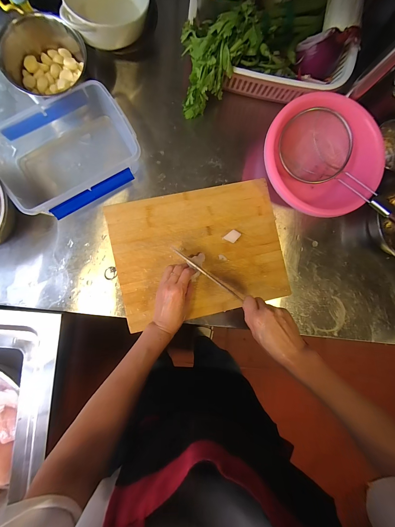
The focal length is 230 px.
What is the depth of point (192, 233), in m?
0.514
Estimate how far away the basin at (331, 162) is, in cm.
52.7
